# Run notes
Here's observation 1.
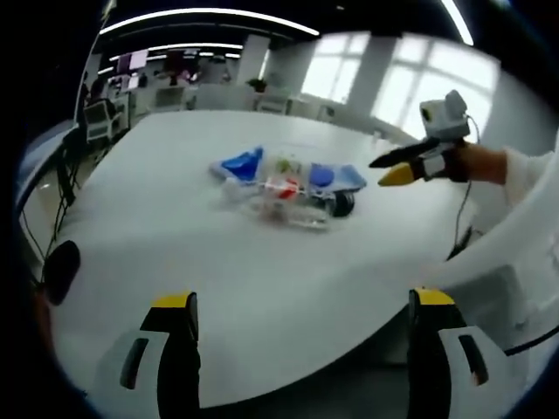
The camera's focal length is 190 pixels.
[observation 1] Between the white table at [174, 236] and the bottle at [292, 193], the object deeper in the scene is the bottle.
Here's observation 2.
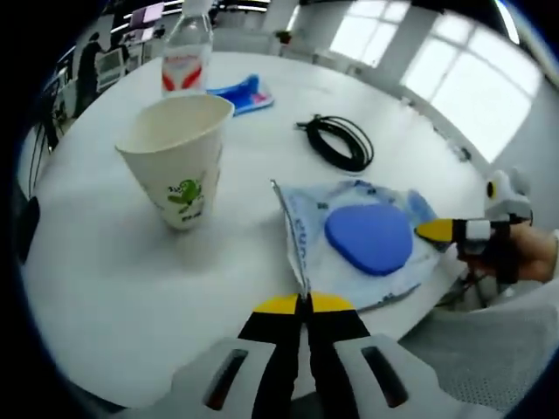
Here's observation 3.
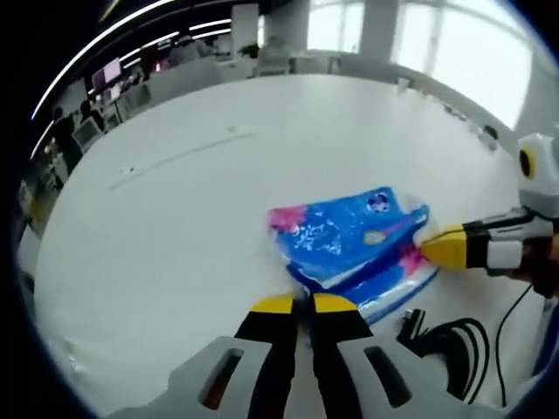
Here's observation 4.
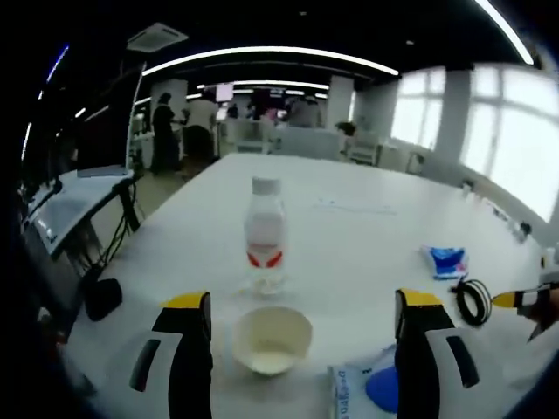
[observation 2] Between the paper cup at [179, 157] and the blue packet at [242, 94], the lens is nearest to the paper cup.
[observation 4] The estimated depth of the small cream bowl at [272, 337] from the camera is 17.9cm.
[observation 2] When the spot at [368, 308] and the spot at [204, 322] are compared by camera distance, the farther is the spot at [368, 308].
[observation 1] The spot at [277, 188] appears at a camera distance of 26.6cm.
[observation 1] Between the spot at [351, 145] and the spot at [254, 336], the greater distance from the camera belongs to the spot at [351, 145].
